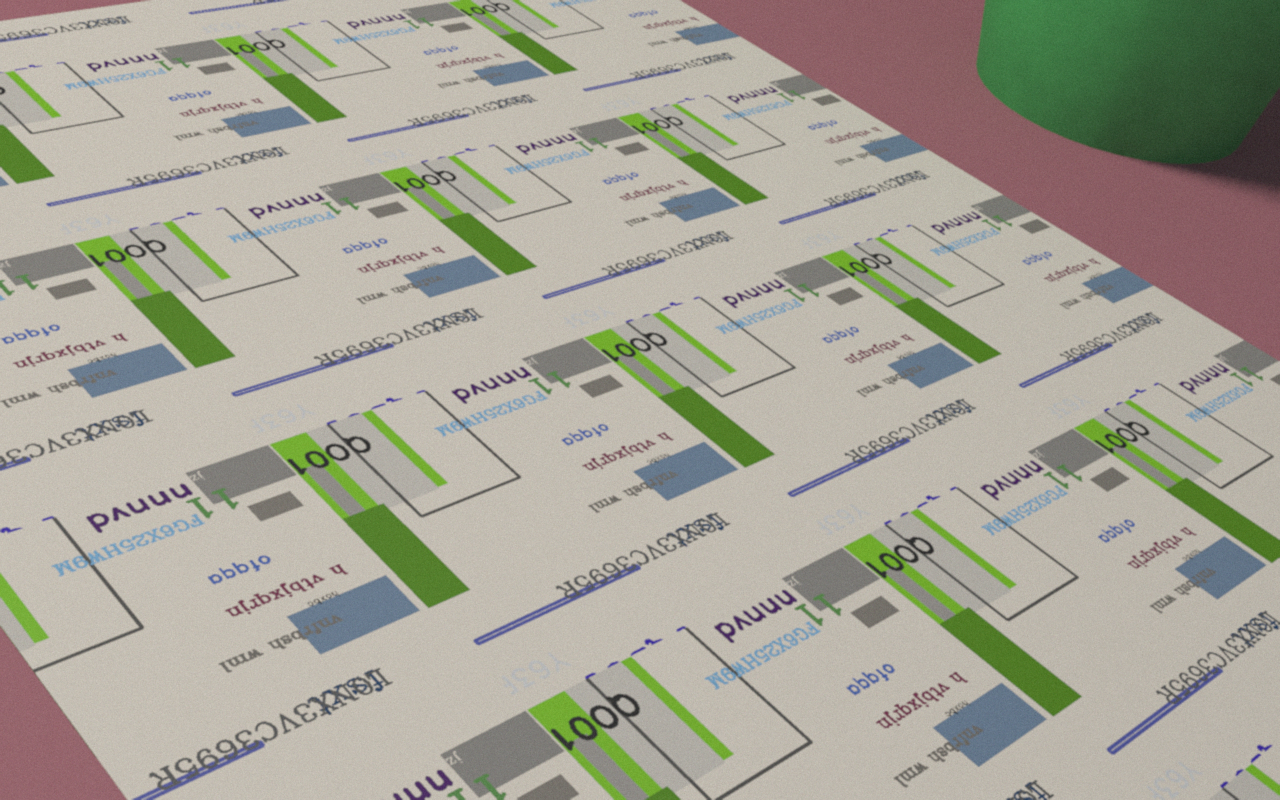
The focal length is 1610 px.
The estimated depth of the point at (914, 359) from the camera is 26.4 centimeters.
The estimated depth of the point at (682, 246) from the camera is 28.0 centimeters.
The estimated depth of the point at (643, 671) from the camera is 19.6 centimeters.
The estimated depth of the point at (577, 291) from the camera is 26.2 centimeters.
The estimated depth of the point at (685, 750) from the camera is 18.7 centimeters.
